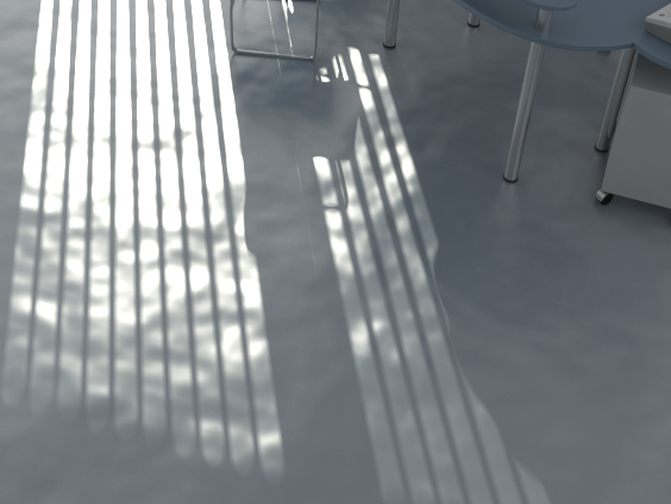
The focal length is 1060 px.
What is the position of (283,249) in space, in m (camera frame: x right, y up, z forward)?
(-0.20, 0.01, 4.05)

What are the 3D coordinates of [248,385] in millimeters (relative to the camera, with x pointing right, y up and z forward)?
(-290, -443, 3600)

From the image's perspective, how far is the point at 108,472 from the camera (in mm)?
3352

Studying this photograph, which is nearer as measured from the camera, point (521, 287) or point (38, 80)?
point (521, 287)

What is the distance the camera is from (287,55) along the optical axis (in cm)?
492

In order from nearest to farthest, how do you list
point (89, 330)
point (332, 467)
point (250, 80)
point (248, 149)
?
point (332, 467), point (89, 330), point (248, 149), point (250, 80)

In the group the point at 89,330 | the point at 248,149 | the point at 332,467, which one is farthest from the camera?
the point at 248,149

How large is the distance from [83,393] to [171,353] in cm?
32

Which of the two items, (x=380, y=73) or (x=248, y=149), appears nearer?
(x=248, y=149)

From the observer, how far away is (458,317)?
3848 millimetres

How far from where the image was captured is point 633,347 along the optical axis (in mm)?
3782

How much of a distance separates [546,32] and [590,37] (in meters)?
0.16

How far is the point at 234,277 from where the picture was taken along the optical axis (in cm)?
394

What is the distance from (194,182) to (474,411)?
1.50 meters

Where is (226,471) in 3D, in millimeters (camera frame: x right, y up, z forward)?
(-336, -677, 3369)

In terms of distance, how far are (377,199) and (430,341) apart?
748 mm

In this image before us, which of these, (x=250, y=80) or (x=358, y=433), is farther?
(x=250, y=80)

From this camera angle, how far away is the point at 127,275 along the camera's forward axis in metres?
3.92

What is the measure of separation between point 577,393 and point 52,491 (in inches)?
68.0

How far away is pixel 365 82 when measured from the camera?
4.82 meters

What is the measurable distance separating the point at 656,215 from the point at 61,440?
2.45 m

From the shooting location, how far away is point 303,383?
3.62 m

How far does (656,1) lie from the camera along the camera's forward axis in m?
4.02
